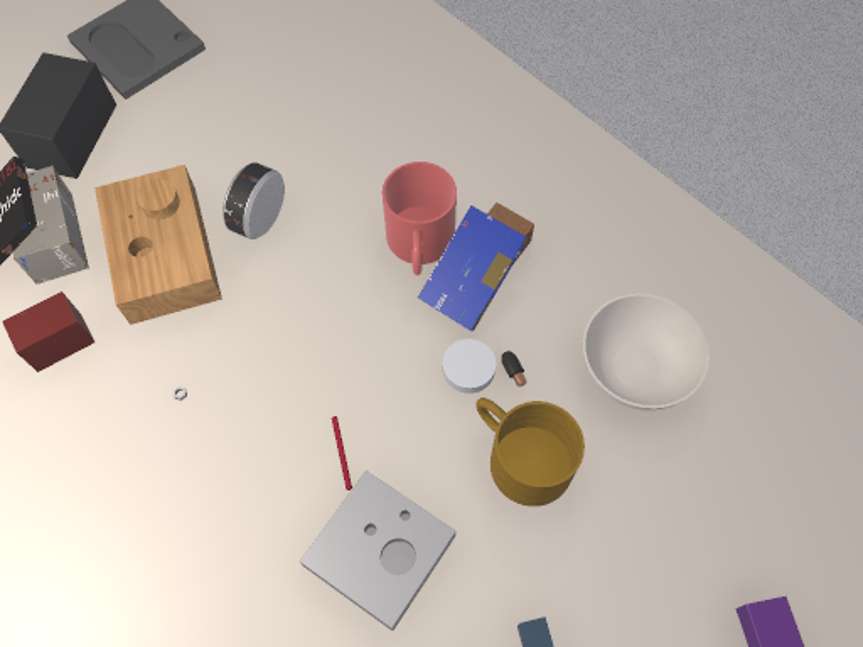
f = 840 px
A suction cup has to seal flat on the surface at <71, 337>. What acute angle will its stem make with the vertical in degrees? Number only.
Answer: 90
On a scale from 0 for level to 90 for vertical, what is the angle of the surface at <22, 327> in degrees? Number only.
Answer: 0
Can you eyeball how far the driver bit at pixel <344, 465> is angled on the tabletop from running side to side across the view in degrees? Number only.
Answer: 76
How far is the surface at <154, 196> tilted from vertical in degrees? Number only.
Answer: 90
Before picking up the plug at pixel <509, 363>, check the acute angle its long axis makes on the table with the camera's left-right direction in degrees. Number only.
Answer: 65
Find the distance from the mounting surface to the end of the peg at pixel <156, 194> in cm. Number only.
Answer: 2
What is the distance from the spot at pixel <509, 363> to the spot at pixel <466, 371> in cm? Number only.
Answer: 5
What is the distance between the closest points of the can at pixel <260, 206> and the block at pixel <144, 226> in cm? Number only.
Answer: 3
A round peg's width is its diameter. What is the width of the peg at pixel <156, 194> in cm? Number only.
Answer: 4
